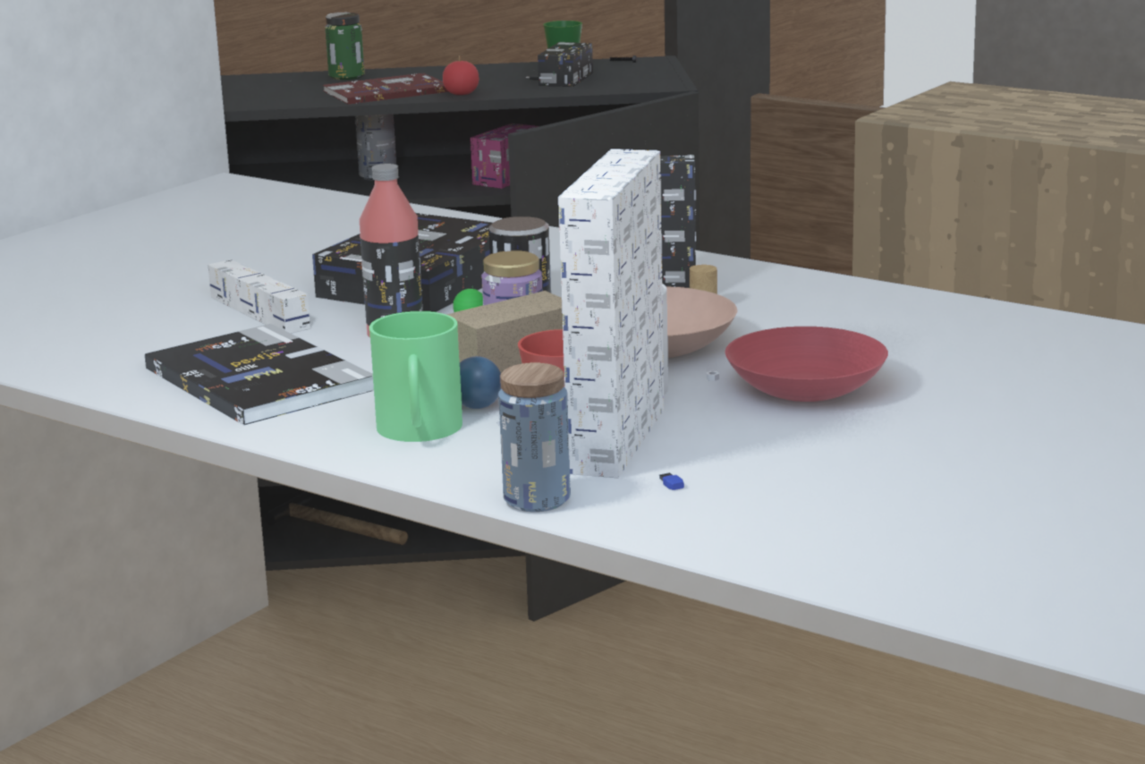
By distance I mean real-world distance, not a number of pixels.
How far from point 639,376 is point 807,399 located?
0.21m

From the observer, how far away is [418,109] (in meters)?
3.33

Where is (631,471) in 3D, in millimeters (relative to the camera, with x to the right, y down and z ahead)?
(59, 88, 1970)

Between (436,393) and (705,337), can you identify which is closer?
(436,393)

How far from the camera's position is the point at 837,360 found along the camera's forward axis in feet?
7.27

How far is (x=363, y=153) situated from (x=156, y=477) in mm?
702

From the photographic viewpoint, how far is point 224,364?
7.391 feet

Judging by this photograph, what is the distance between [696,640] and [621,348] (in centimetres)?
144.9

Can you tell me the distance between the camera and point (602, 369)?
191.8 cm

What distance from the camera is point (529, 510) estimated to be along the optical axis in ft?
6.17

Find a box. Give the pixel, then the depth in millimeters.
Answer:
(612,309), 1894 millimeters

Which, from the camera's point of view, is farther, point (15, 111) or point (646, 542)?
point (15, 111)

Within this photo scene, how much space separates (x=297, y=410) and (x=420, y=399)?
0.594ft

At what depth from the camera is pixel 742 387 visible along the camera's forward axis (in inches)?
85.98

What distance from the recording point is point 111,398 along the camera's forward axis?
2.21m

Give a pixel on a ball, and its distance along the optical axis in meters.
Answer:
[479,382], 2.113 meters

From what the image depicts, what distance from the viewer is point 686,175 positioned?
240.9 centimetres

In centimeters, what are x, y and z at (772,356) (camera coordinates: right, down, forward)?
(22.4, -2.9, 222.5)

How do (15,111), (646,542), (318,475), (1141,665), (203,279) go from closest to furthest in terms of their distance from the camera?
1. (1141,665)
2. (646,542)
3. (318,475)
4. (203,279)
5. (15,111)
